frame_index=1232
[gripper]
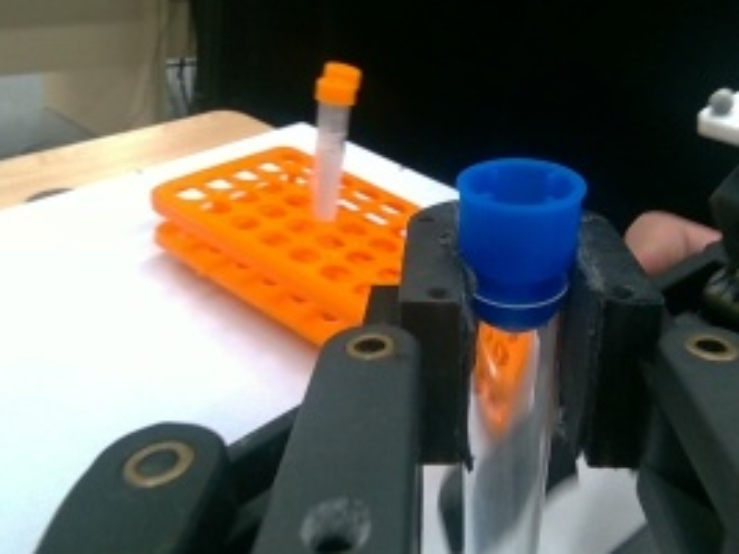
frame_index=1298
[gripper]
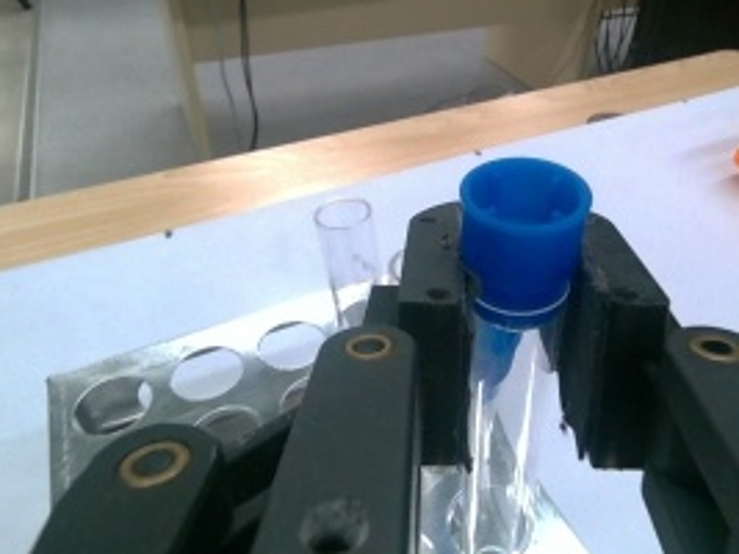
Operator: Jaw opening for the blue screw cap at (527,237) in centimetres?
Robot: roughly 1.8 centimetres
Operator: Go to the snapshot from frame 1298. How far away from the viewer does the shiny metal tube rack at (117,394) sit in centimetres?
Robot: It's about 15.4 centimetres away.
